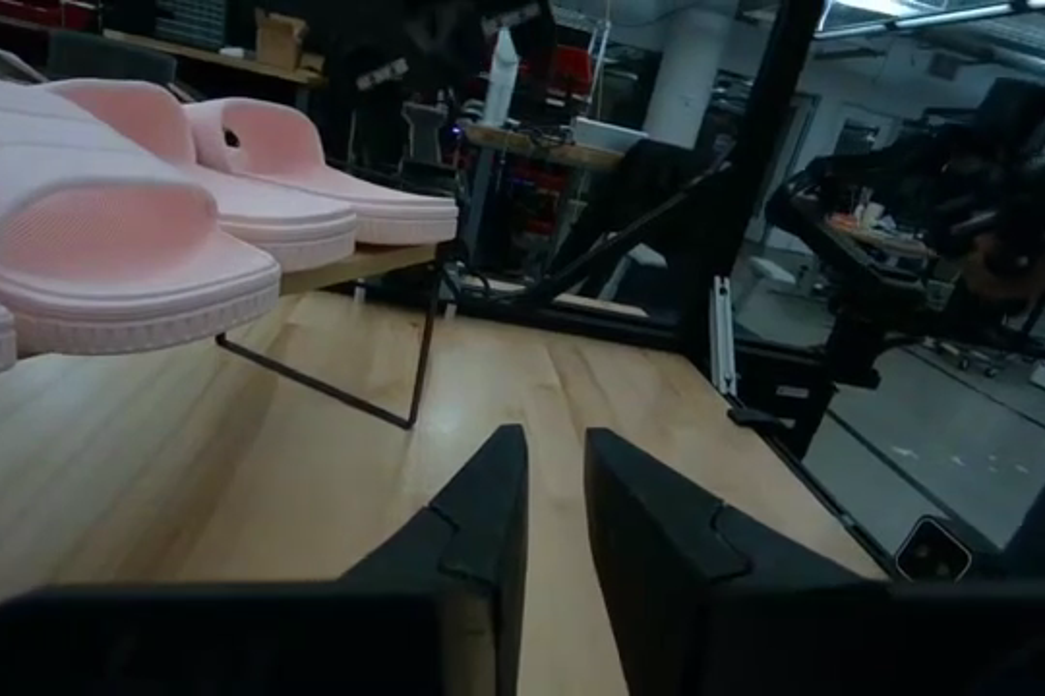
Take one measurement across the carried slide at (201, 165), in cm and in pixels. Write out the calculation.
Physical span ≈ 15.5 cm
Opposite edges: (68, 81), (345, 256)
Apparent span = √((345 - 68)² + (256 - 81)²) = 328 px
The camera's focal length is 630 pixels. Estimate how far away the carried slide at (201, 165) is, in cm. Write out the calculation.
Depth = focal length · physical span / apparent span = 630 · 15.5 / 328 = 29.8 cm
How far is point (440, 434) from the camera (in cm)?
48.3
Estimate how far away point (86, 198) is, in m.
0.19
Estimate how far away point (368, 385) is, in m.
0.53
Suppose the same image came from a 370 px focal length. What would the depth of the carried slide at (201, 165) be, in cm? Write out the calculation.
Depth = focal length · physical span / apparent span = 370 · 15.5 / 328 = 17.5 cm
